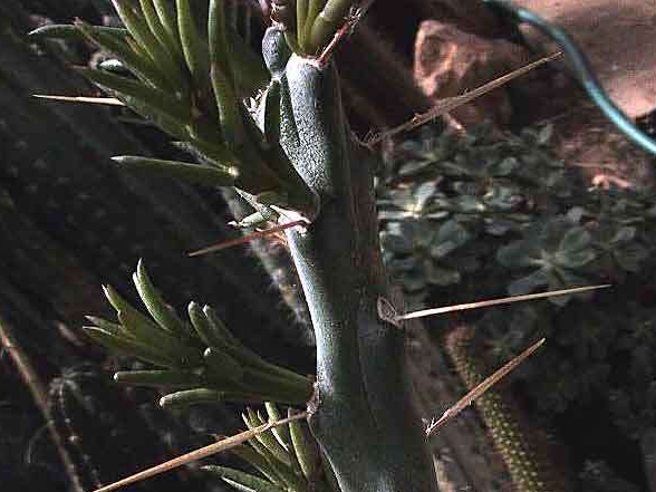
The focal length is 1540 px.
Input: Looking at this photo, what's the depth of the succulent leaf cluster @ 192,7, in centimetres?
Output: It's about 37.3 cm away.
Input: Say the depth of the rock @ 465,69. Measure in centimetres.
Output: Depth: 124.6 cm.
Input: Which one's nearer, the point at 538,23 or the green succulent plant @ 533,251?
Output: The green succulent plant @ 533,251 is closest.
